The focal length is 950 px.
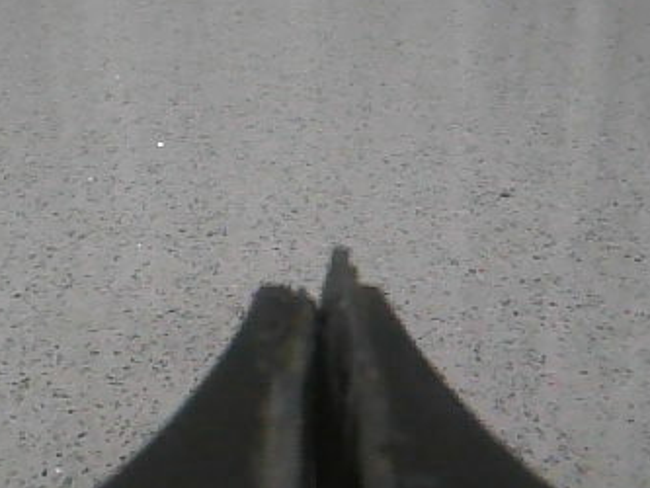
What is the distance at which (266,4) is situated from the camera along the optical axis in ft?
2.391

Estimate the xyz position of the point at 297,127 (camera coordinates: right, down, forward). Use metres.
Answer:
(-0.016, -0.066, 0.543)

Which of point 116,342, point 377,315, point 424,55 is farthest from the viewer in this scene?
point 424,55

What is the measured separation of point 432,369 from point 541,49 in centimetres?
58.3

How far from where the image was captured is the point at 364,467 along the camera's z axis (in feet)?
0.280

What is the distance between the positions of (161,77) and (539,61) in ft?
0.817

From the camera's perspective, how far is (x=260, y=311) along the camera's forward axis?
0.367 feet

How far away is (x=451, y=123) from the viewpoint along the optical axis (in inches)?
21.51

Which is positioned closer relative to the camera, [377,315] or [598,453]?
[377,315]

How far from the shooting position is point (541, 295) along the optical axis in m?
0.406

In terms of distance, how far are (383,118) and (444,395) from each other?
469 mm

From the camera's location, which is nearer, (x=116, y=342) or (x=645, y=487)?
(x=645, y=487)

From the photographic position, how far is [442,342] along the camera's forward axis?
380mm

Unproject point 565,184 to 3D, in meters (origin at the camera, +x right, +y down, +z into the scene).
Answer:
(0.122, -0.030, 0.485)

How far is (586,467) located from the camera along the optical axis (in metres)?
0.327

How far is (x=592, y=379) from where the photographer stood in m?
0.362

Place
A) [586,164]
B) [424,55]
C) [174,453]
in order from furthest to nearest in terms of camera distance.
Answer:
[424,55]
[586,164]
[174,453]

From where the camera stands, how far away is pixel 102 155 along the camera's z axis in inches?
20.30

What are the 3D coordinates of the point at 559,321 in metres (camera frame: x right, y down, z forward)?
(0.094, 0.030, 0.391)

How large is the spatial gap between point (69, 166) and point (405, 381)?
0.436 m

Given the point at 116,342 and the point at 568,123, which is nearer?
the point at 116,342

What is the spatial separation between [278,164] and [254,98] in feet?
0.292

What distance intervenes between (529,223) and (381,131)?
12.1 centimetres
